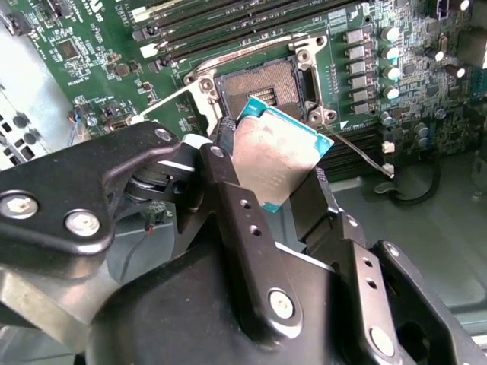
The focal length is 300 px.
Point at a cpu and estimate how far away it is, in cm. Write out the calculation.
Location: (277, 152)
Opposite edges: (233, 134), (304, 178)
Apparent size = √((304 − 233)² + (178 − 134)²) = 84 px
Real size ≈ 4.2 cm
Depth = focal length × real size / apparent size = 300 × 4.2 / 84 = 15.0 cm
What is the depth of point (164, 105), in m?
0.23
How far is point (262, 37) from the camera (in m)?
0.20
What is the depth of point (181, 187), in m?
0.11
